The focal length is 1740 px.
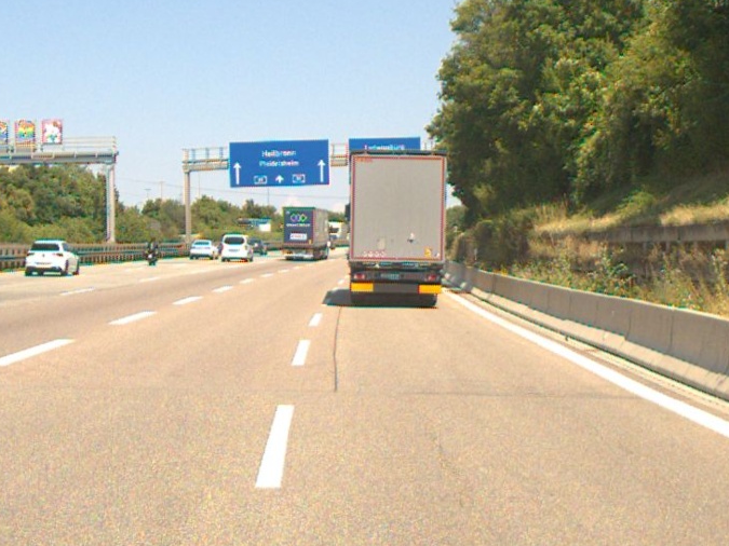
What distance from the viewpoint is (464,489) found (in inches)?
458

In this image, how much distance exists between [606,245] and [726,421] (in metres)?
17.7

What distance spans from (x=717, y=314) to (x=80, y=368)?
853 cm

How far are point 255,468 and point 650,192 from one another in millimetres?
28536

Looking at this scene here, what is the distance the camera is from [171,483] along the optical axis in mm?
11640

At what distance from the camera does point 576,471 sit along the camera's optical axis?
12743 mm

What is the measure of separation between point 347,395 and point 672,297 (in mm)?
9239

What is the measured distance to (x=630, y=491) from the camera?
38.6ft

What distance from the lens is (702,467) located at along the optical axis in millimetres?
13055

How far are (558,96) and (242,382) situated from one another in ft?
114

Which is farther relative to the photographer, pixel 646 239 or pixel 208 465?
pixel 646 239

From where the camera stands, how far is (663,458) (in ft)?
44.6

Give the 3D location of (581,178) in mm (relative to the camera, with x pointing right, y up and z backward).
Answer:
(6373, 2670, -51715)

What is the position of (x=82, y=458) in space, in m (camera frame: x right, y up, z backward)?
(-2.12, -1.33, -13.05)

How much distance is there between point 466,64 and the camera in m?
66.1

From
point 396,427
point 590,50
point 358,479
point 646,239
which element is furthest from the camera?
point 590,50

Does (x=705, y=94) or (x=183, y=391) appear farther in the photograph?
(x=705, y=94)

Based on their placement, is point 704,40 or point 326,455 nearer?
point 326,455

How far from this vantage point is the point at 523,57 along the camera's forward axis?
59.0 meters

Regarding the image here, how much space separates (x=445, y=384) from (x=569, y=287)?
61.9 feet

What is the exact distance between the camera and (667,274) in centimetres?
3046

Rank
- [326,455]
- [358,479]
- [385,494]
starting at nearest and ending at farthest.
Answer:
[385,494]
[358,479]
[326,455]

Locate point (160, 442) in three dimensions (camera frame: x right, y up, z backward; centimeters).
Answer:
(-164, -131, -1397)
